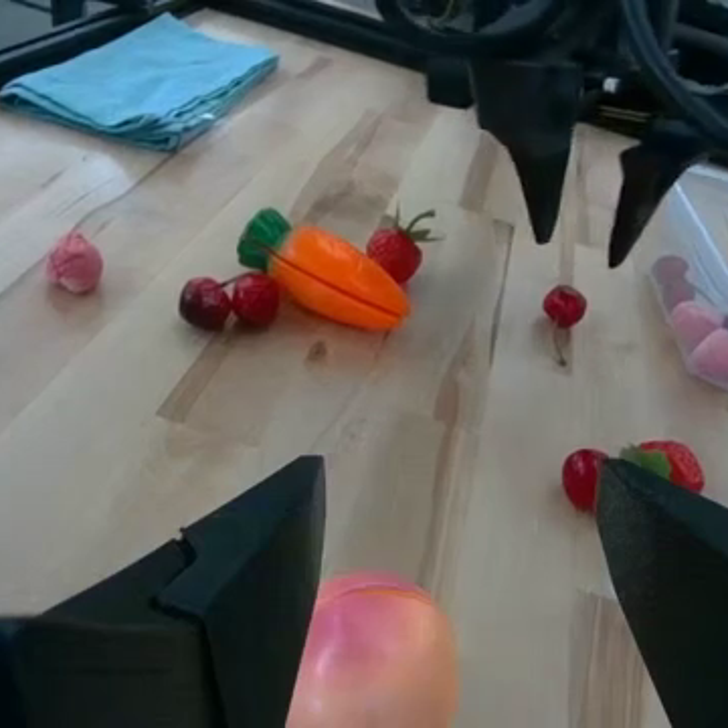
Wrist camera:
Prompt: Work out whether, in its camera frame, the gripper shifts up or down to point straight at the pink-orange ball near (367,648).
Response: Down

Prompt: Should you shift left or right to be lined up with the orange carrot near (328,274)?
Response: Left

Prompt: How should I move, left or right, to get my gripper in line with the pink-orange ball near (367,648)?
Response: Left

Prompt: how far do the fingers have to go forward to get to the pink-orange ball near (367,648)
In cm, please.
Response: 5.1cm

